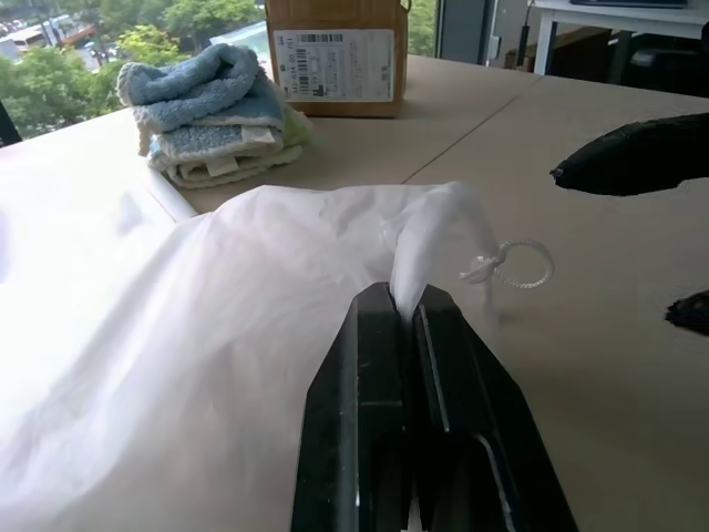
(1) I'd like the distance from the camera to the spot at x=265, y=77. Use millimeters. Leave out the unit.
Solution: 383
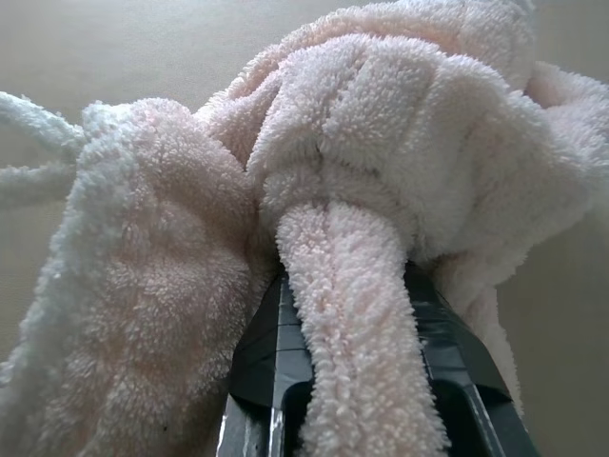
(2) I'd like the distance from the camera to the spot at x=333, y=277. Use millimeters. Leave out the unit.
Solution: 61
